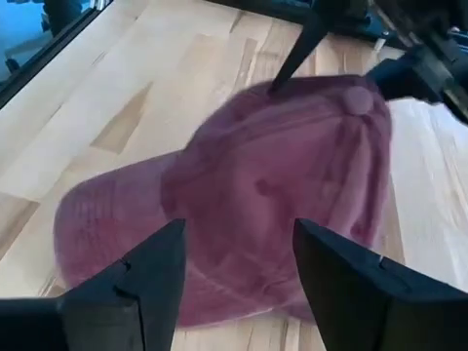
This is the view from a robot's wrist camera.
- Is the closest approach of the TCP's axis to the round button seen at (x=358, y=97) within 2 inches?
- no
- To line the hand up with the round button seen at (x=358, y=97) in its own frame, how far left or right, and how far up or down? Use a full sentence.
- The alignment correction needed for the round button seen at (x=358, y=97) in the gripper's frame is 2.7 inches right and 1.4 inches up.
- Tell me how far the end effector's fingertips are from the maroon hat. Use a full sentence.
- The gap from the gripper tips to the maroon hat is around 3.1 inches.
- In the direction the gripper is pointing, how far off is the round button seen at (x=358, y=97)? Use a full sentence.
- In the gripper's forward direction, the gap from the tips to the round button seen at (x=358, y=97) measures 3.2 inches.
